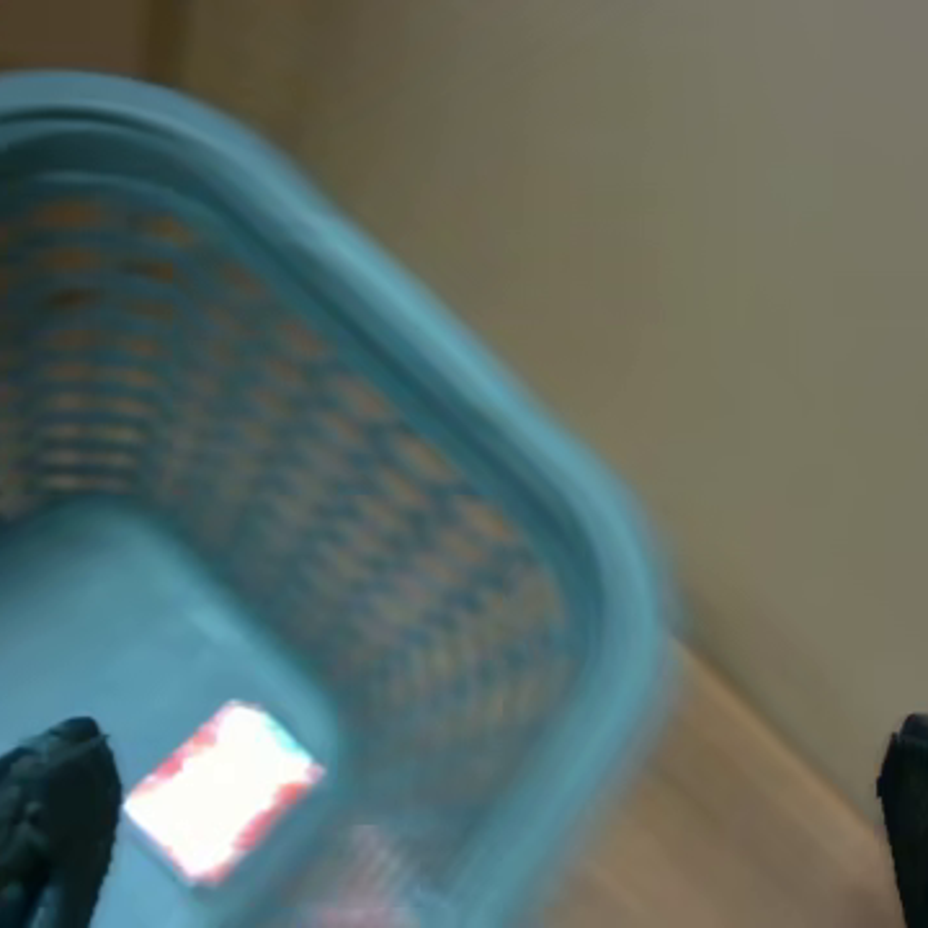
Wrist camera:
forward reach from fingertips to the basket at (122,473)	32.8 cm.
required lateral move for the basket	Left.
